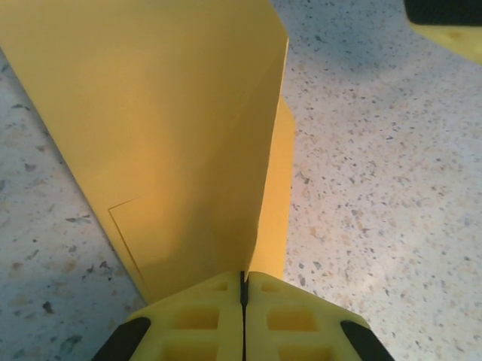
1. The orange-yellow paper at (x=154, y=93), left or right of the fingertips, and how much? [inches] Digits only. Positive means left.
1.4
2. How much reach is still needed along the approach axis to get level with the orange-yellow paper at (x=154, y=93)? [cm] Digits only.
4.8
